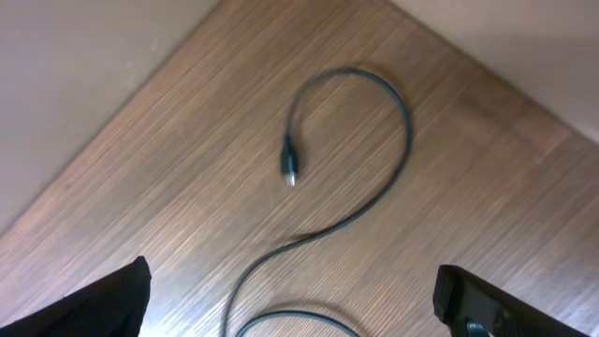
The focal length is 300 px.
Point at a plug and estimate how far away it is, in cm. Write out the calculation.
Pixel: (287, 153)
Endpoints: (287, 134), (290, 185)
Apparent size = √((290 - 287)² + (185 - 134)²) = 51 px
True size ≈ 5.6 cm
Depth = focal length × true size / apparent size = 300 × 5.6 / 51 = 32.9 cm
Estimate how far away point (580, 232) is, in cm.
27.8
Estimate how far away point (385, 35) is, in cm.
33.7
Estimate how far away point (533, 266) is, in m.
0.28
